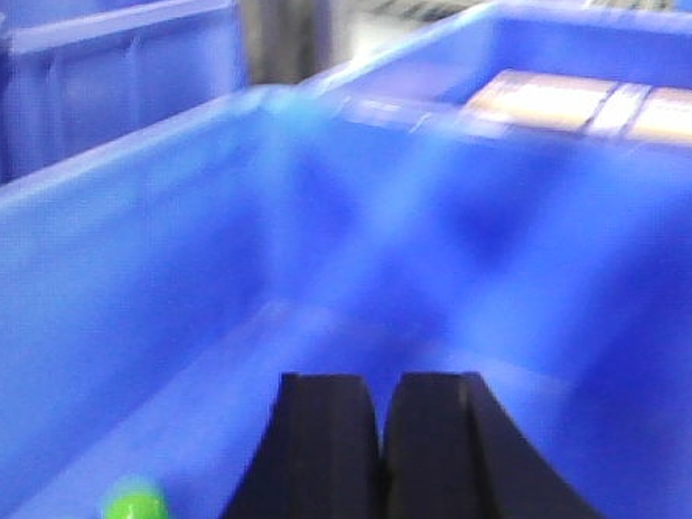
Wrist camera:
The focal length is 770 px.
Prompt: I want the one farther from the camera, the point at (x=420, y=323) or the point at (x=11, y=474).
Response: point at (x=420, y=323)

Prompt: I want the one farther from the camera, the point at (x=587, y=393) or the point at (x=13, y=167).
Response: point at (x=13, y=167)

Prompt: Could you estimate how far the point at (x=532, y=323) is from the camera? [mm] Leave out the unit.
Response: 485

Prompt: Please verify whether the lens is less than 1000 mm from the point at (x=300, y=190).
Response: Yes.

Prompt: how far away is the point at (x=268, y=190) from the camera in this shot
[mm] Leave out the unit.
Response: 511

